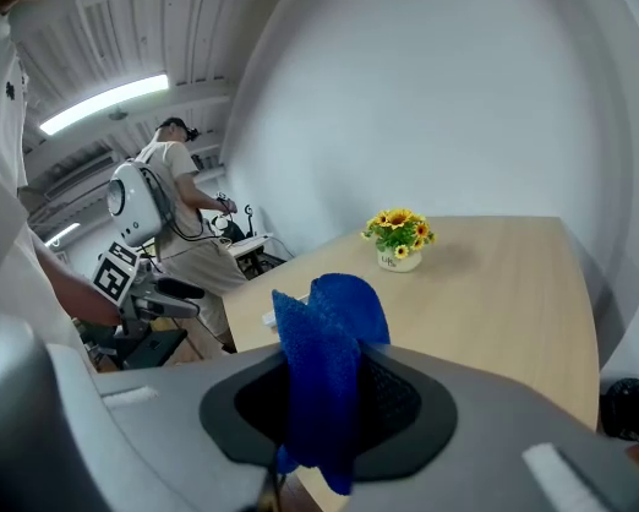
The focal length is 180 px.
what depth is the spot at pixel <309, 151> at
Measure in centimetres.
Close to 136.4 cm.
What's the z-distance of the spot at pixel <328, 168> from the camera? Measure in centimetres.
Its depth is about 128.4 cm.
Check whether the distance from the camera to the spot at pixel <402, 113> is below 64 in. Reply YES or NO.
YES.
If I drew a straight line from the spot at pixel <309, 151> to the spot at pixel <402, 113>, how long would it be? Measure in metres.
They're about 0.829 m apart.
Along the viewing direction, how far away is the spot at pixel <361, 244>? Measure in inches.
30.2 in from the camera.
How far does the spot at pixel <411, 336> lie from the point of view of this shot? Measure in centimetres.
The spot at pixel <411, 336> sits about 27.0 cm away.
